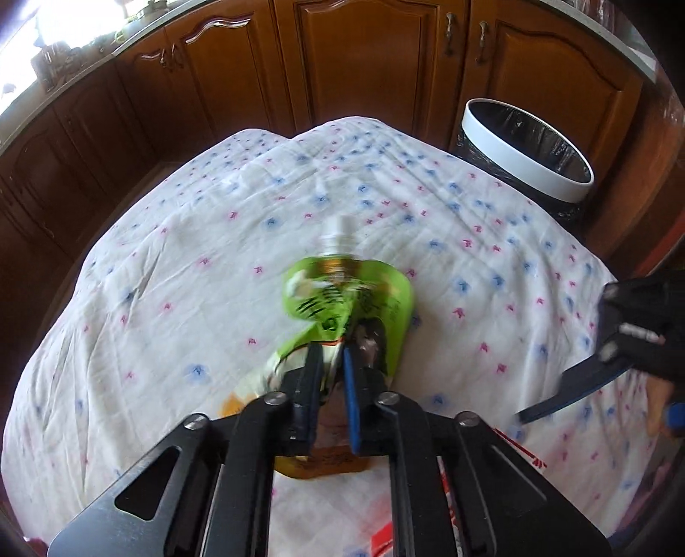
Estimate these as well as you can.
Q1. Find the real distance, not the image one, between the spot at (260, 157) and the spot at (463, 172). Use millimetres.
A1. Around 201 millimetres.

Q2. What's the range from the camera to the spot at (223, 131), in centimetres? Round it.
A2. Around 81 centimetres.

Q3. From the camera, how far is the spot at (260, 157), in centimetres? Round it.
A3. Around 24 centimetres.

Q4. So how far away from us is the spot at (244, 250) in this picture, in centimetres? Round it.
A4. Around 18 centimetres.

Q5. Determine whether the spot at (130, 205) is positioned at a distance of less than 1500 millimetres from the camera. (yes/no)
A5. Yes.

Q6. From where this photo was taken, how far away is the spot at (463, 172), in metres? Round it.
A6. Around 0.21 metres.

